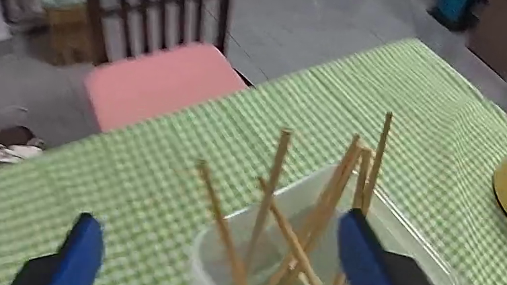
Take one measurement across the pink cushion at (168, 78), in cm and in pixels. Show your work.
Real size: about 36.3 cm
Opposite edges: (91, 102), (228, 61)
Apparent size = sqrt((228 - 91)^2 + (102 - 61)^2) = 143 px
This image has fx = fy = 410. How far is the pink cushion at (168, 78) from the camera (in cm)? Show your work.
Depth = focal length * real size / apparent size = 410 * 36.3 / 143 = 104.1 cm
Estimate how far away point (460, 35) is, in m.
2.369
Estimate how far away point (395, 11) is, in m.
2.447
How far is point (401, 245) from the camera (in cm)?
27.6
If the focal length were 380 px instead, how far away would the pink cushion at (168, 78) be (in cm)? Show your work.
Depth = focal length * real size / apparent size = 380 * 36.3 / 143 = 96.5 cm
